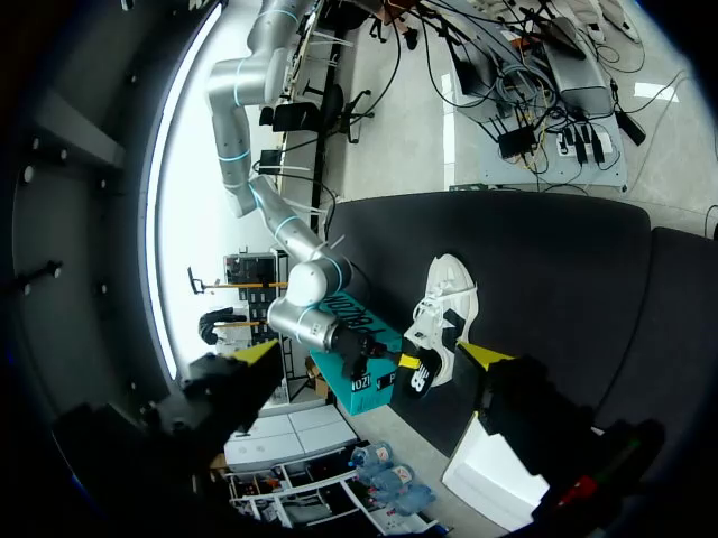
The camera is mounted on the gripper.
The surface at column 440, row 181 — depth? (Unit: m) 1.502 metres
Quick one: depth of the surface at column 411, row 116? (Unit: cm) 166.8 centimetres
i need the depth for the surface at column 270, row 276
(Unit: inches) 113.8 inches
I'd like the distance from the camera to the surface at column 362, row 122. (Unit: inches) 91.6 inches
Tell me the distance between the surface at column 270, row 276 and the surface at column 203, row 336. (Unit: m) 1.185 metres
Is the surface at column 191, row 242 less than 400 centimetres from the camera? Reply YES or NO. YES
